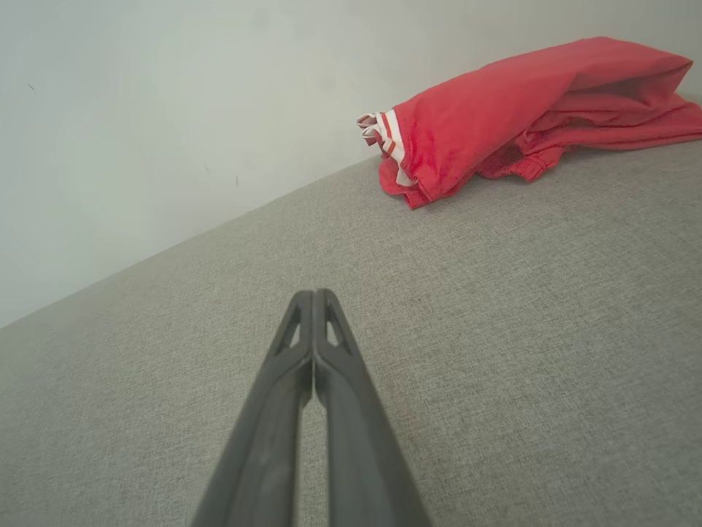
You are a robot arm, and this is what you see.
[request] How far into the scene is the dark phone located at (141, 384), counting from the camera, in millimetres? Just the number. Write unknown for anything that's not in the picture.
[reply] unknown
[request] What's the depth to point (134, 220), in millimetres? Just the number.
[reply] 601
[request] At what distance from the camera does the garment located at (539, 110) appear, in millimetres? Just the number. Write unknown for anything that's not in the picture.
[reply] 257
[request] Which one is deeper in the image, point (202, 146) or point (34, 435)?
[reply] point (202, 146)
